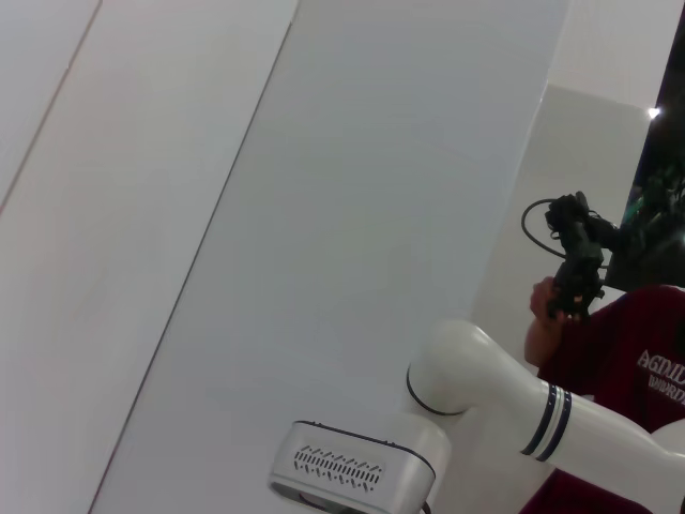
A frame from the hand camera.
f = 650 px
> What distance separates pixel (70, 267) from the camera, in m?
Estimated at 0.658 m.
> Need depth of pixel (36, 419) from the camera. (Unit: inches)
Depth: 27.0 in.
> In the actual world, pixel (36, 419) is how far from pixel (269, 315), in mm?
Somewhere around 320 mm.
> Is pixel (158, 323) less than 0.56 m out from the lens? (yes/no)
no
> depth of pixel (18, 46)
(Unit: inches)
I'd estimate 19.9 in.
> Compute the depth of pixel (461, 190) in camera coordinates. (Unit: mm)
Around 912 mm.
